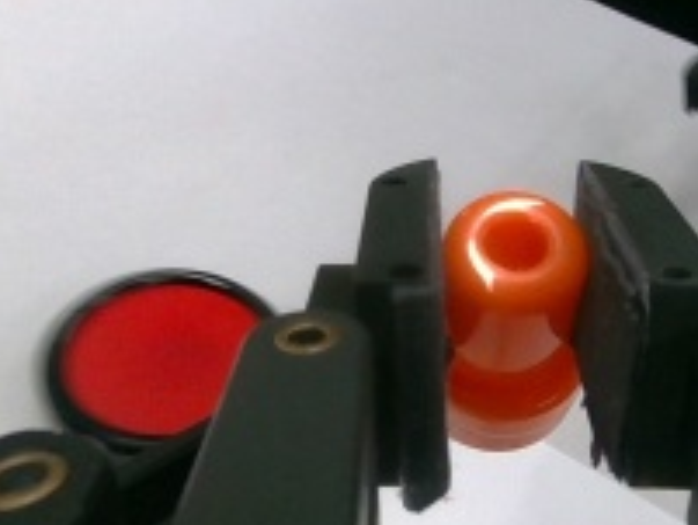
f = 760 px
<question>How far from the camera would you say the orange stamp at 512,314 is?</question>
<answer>0.097 m</answer>
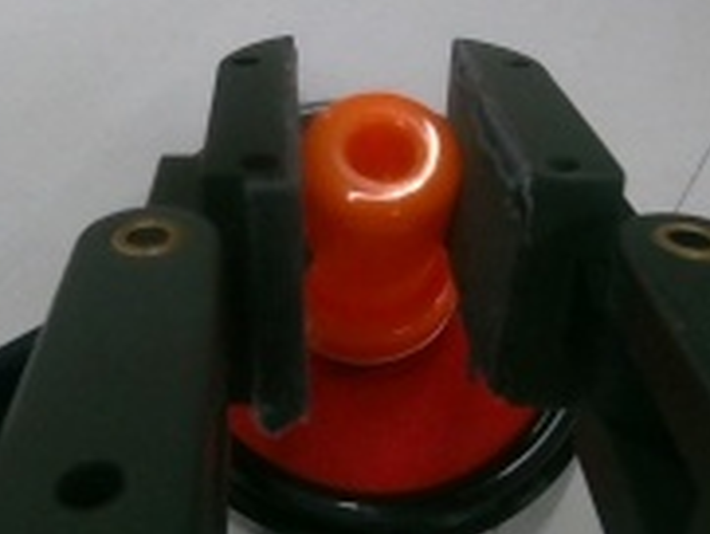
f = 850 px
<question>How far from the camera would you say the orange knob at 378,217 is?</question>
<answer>0.097 m</answer>
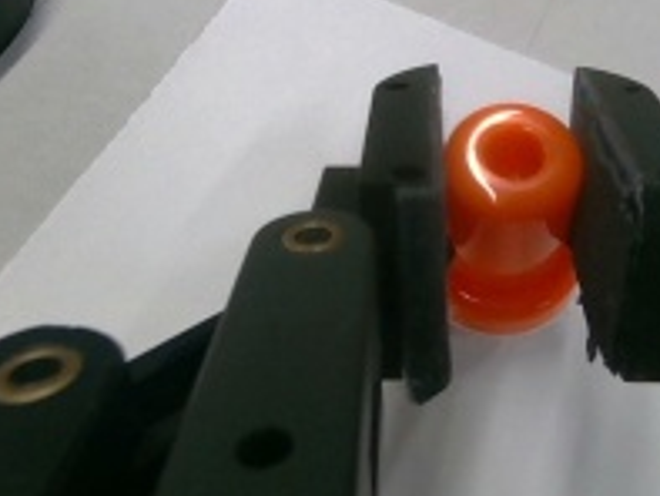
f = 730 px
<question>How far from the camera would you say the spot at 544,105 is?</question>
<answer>0.145 m</answer>
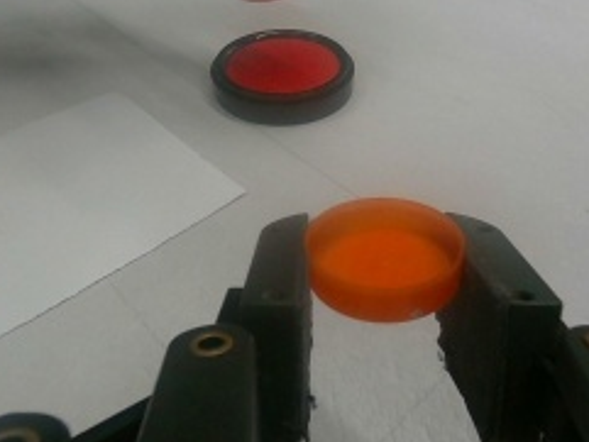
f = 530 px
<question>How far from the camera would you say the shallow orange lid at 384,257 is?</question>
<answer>0.081 m</answer>
